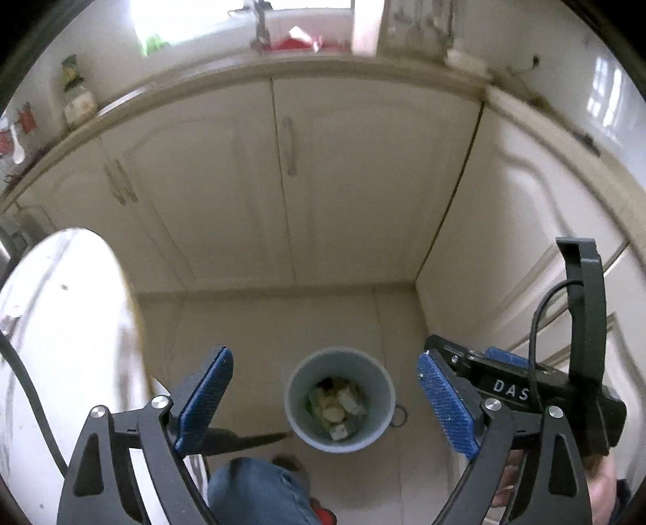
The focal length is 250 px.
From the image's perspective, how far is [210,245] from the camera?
0.72 m

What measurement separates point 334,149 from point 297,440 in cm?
81.7

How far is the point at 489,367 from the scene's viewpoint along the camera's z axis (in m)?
0.11

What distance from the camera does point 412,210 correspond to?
0.67 meters

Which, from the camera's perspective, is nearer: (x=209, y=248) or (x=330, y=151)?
(x=330, y=151)

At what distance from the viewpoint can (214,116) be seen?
1.353 feet

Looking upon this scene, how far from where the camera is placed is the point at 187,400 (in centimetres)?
6.9

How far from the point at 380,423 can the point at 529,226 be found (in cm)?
57.2

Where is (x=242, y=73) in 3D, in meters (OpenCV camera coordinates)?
(-0.147, -0.383, 0.346)

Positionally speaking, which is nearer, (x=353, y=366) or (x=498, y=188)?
(x=498, y=188)

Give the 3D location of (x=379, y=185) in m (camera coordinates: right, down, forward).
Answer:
(0.136, -0.236, 0.595)

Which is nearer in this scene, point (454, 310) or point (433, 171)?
point (433, 171)

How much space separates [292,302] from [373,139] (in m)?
0.64

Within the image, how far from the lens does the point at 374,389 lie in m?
0.68

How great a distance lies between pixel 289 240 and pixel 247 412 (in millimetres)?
563

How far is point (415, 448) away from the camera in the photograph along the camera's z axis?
69.6 centimetres

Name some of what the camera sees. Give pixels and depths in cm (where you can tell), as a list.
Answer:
- grey-blue trash bin (300, 398): 66.0 cm
- white round table (61, 323)

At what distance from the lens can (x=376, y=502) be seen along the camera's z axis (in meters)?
0.60
